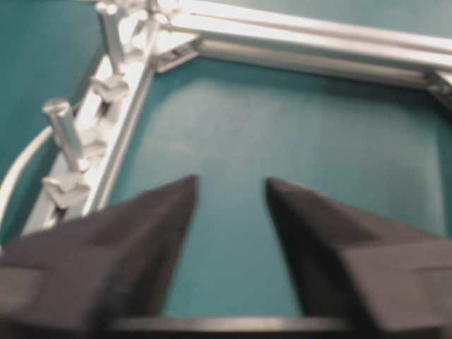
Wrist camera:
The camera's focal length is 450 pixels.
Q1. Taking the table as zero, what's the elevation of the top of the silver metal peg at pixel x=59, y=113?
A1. approximately 83mm

